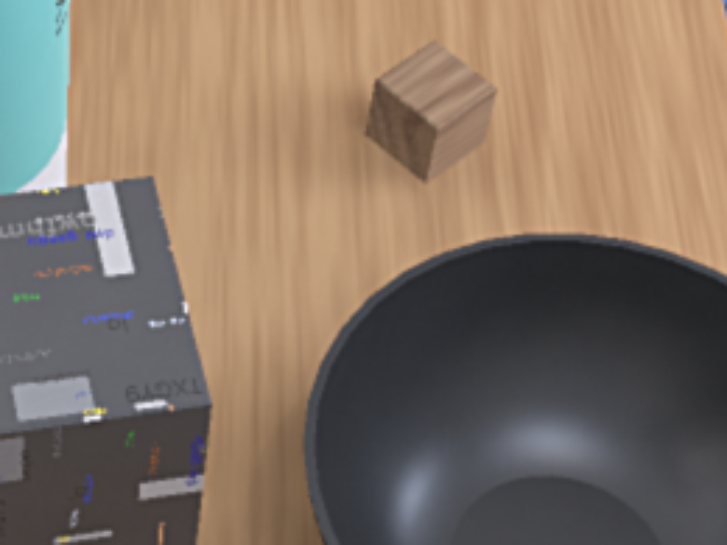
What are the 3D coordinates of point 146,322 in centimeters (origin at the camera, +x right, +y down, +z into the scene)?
(-4.4, 1.0, 44.3)

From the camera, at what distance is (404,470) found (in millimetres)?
651

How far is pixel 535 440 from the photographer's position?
0.672 m

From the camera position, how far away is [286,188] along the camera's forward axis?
0.732 meters

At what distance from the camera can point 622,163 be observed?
0.757 metres

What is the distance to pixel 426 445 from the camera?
65.8 centimetres

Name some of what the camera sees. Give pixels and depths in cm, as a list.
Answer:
- block [429, 110]: 72.2 cm
- bowl [599, 490]: 66.7 cm

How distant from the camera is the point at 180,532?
46.9 cm

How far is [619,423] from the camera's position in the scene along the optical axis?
672 millimetres

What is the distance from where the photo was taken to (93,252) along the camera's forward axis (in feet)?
1.484

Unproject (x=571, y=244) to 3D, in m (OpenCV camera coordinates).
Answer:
(0.062, -0.008, 0.652)
